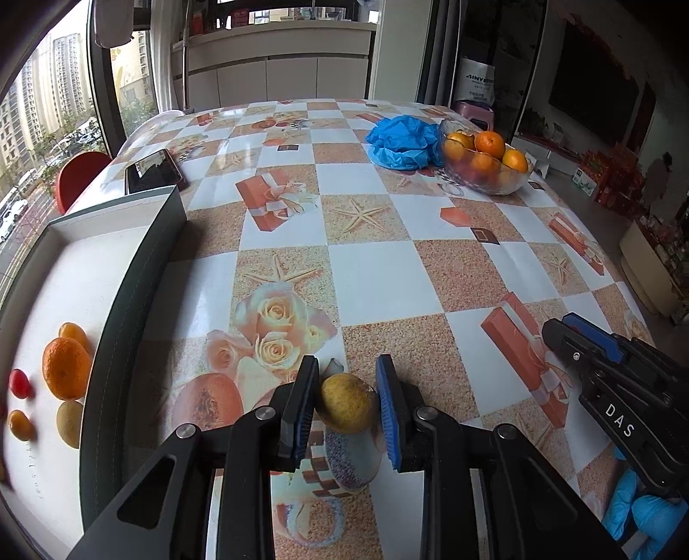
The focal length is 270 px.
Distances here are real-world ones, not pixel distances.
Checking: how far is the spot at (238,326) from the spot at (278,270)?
about 4.6 cm
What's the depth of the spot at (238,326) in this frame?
about 14.0 cm
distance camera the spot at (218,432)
about 7.1 cm
